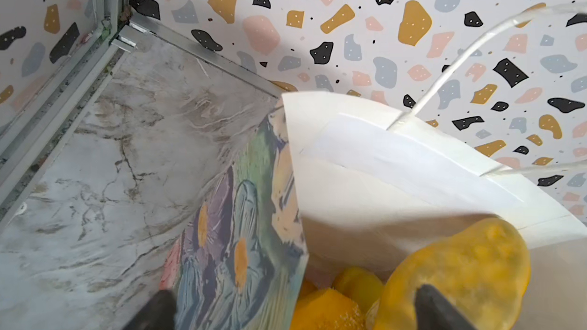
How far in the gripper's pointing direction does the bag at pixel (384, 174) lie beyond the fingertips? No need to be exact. 0.10 m in the pointing direction.
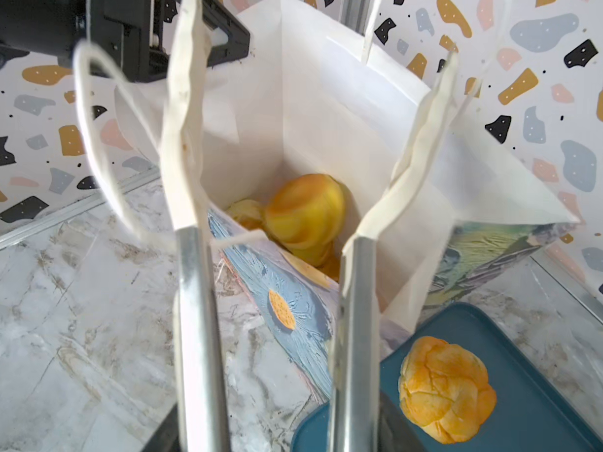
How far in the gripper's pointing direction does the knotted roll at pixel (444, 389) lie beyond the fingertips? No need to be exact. 0.15 m in the pointing direction.
